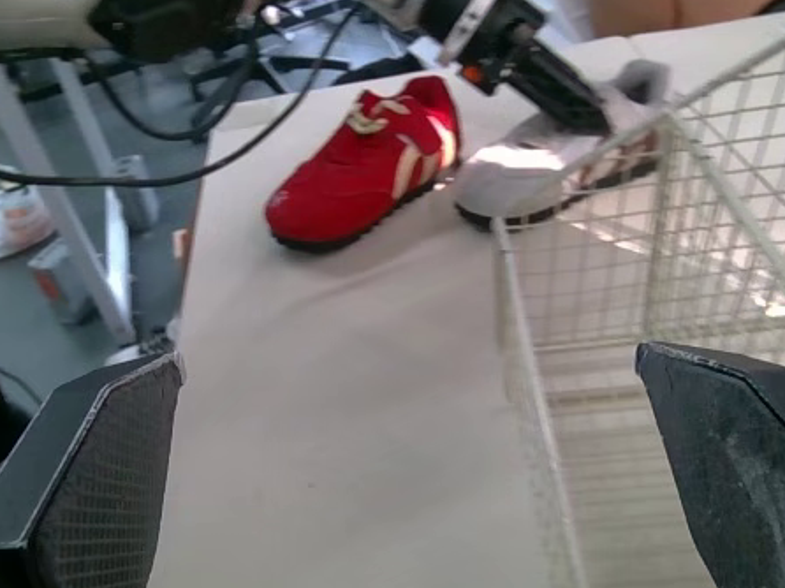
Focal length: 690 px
Q: From this photo, how wide is the small red shoe @ (393, 148)? (in centimeters)
A: 7
Q: The small red shoe @ (393, 148), length end to end? (in centimeters)
A: 15
